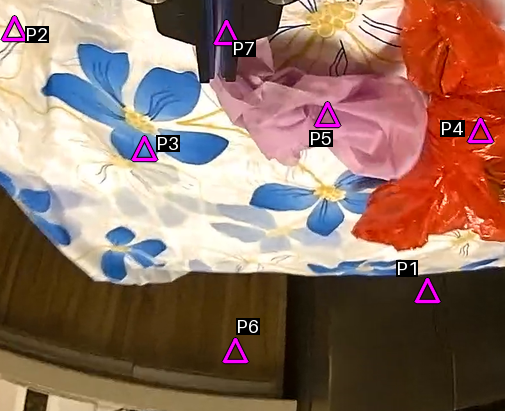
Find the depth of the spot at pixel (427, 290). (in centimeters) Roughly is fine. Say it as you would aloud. Eighty-seven centimetres
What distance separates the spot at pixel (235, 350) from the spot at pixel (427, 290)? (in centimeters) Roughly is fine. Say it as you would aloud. Forty-eight centimetres
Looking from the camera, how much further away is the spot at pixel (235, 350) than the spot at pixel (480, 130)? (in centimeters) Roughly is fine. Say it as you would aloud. Sixty-six centimetres
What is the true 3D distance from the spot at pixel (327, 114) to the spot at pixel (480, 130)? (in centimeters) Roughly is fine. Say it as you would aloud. Six centimetres
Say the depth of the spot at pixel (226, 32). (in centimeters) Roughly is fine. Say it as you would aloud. Nine centimetres
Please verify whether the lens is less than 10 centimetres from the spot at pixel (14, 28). No
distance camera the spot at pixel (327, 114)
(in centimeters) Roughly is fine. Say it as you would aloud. Thirteen centimetres
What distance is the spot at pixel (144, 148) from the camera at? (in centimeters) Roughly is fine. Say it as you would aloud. Twenty-two centimetres
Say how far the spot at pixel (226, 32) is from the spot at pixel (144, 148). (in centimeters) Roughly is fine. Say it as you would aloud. Fourteen centimetres
